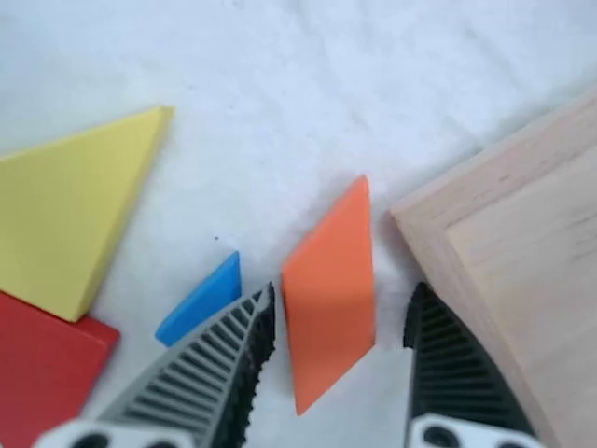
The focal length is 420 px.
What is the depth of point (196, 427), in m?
0.078
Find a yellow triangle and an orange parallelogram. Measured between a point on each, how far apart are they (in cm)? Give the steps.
Yellow triangle: at (70, 210), depth ≈ 11.0 cm
Orange parallelogram: at (329, 289), depth ≈ 11.8 cm
Gap in the image plane ≈ 7.2 cm
Depth gap = 11.8 - 11.0 = 0.8 cm
Total distance = √(gap in the image plane² + depth gap²) = √(7.2² + 0.8²) = 7.2 cm
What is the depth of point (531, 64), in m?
0.104
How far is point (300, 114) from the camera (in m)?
0.110
